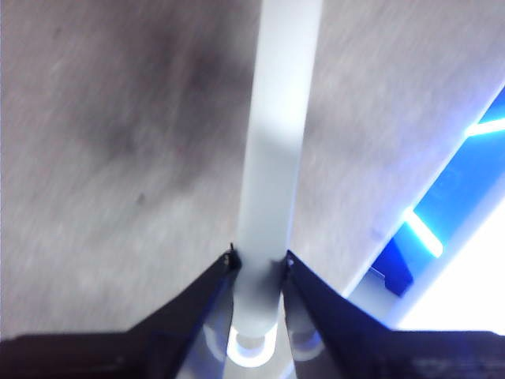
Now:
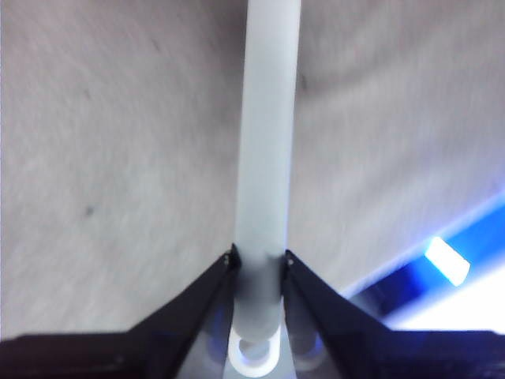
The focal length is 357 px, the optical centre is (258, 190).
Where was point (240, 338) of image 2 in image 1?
moved
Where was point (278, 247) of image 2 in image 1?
moved
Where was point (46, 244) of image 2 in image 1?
out of view
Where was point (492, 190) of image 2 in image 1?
[371, 233]
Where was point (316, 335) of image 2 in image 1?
on the gripper
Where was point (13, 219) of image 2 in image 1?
out of view
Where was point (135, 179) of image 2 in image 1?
hidden
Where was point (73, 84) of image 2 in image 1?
out of view
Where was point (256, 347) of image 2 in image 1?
moved
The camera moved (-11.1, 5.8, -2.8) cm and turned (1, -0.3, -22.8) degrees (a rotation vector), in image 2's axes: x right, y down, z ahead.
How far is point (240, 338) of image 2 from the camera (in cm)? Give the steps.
Same point in image 1: it moved, so can't triangulate
Depth by eye ≈ 12.4 cm
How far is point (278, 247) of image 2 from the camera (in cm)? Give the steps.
Same point in image 1: it moved, so can't triangulate
Depth by eye ≈ 11.8 cm
